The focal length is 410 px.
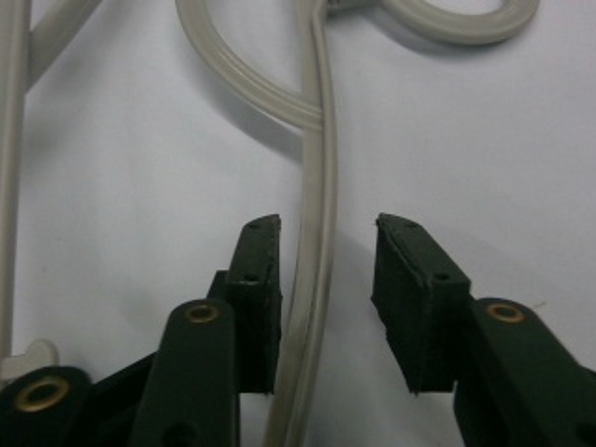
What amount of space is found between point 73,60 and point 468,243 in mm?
154

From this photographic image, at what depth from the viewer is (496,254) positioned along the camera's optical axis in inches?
4.66

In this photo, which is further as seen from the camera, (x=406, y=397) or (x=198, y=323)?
(x=406, y=397)

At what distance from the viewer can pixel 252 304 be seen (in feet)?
0.230

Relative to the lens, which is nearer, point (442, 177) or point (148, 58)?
point (442, 177)

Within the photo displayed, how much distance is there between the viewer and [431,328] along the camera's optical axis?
0.232 feet

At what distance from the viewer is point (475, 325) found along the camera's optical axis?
0.217ft

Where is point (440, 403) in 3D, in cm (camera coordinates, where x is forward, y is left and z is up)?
(10.0, -3.5, -4.5)

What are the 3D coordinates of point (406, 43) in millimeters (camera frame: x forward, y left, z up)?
(148, -40, 66)

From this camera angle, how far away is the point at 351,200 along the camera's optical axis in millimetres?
127

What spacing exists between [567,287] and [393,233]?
0.212ft

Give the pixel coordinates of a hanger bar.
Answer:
(317, 270)

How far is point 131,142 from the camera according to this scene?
13.8cm

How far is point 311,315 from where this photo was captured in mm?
107

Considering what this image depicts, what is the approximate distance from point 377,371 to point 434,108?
3.44 inches

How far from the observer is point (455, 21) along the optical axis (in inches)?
5.64

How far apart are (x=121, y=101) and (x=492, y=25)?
13.5 cm

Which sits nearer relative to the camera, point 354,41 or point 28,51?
point 28,51
